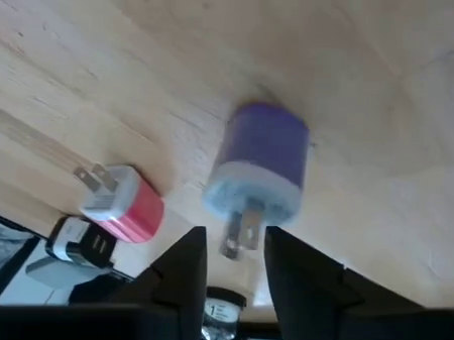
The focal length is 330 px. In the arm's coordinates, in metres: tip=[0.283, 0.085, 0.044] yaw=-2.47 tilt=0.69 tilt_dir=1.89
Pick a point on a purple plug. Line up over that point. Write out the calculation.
Purple plug: at (257, 166)
Going straight down, the gripper lands at: (239, 224)
Offset right in the picture: about 0.001 m
Offset up in the picture: about 0.013 m
Picture right, in the arm's axes = (cos(yaw), sin(yaw)) = (cos(-2.47), sin(-2.47)) = (-0.783, -0.622)
Picture up, in the arm's axes = (-sin(yaw), cos(yaw)) = (0.622, -0.783)
Move = offset right * picture right + offset up * picture up = 0.001 * (-0.783, -0.622) + 0.013 * (0.622, -0.783) = (0.007, -0.011) m
Target = tip + move = (0.283, 0.085) + (0.007, -0.011) = (0.290, 0.074) m
Length of the move = sqrt(0.007^2 + (-0.011)^2) = 0.013 m
Lined up already (within 0.02 m)? 0.013 < 0.02, so yes
